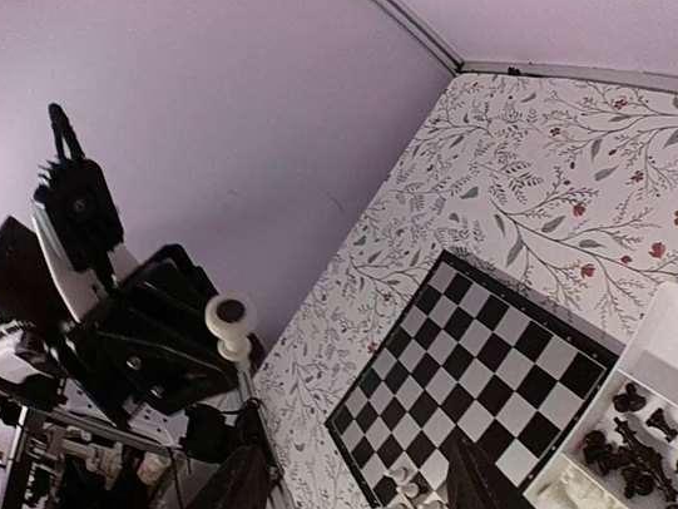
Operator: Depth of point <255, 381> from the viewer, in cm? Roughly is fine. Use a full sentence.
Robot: From where the picture was taken, point <255, 381> is about 80 centimeters away.
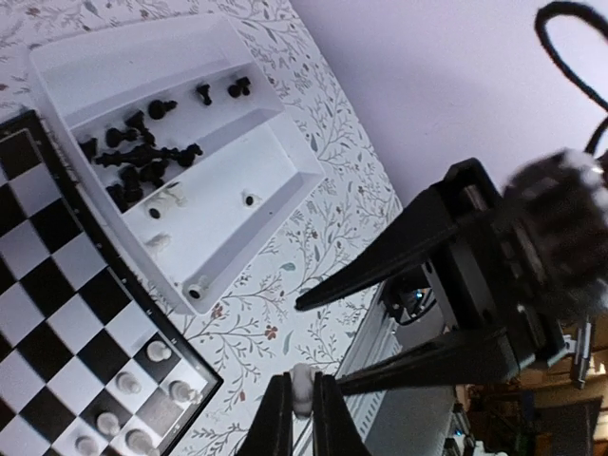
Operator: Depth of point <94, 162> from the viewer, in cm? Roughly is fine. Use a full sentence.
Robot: From where the picture was taken, point <94, 162> is about 23 centimeters away.
